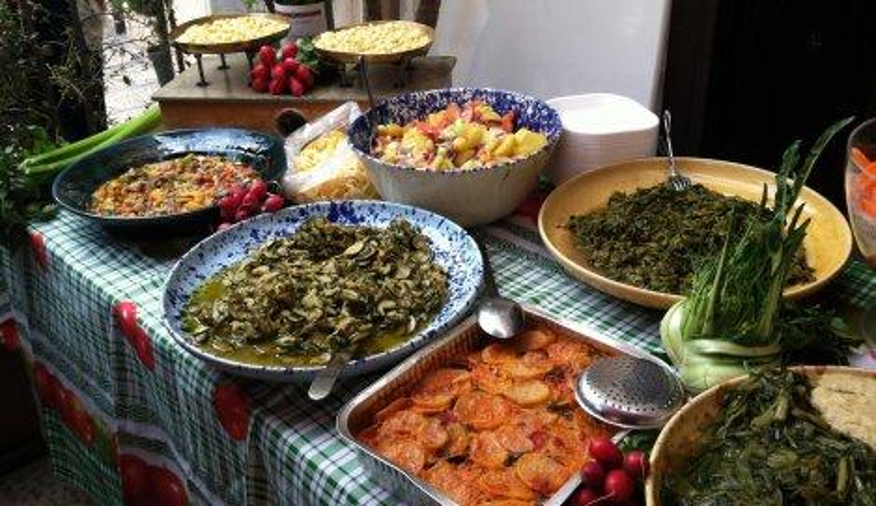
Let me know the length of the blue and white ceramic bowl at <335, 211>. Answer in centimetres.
Roughly 39.6 cm.
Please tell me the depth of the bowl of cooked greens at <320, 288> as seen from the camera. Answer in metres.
Roughly 1.399 m.
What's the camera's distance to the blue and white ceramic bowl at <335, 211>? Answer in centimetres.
Roughly 157.4 cm.
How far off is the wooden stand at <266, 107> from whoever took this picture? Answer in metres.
Roughly 1.934 m.
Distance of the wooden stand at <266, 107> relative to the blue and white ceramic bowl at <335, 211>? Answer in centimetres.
Roughly 42.9 cm.
